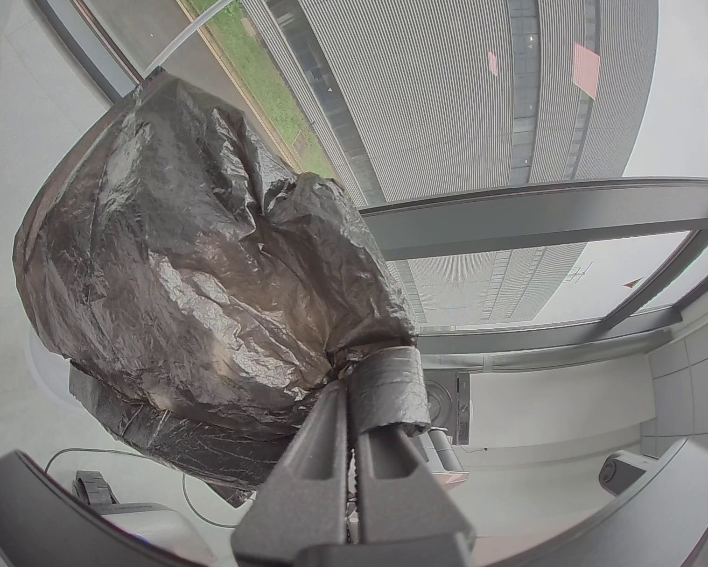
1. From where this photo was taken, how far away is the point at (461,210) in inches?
25.3 inches
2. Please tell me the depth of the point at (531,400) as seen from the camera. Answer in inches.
67.9 inches
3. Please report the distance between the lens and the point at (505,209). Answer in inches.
23.4 inches
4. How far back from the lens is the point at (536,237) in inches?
21.5 inches
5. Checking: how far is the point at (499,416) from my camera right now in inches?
70.0 inches
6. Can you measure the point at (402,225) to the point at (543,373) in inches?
82.2 inches
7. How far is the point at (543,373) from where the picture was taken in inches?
68.7 inches
